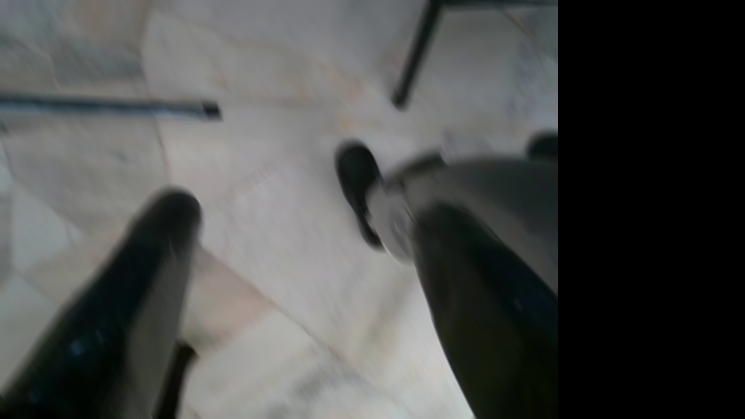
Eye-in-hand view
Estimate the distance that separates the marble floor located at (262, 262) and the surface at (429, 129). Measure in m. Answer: 0.345 metres
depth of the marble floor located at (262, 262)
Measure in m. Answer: 0.598 metres
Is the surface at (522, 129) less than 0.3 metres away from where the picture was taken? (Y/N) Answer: N
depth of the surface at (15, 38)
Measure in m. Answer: 0.551 metres
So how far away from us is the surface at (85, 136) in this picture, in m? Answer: 0.574 metres
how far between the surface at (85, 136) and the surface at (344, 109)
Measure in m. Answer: 0.424 metres
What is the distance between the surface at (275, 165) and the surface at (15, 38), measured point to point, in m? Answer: 0.460 metres
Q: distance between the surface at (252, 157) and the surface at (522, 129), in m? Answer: 0.425 metres
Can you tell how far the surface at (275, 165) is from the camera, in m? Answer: 0.578 metres
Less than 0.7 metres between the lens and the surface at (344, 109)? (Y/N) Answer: Y
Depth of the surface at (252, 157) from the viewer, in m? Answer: 0.577 metres
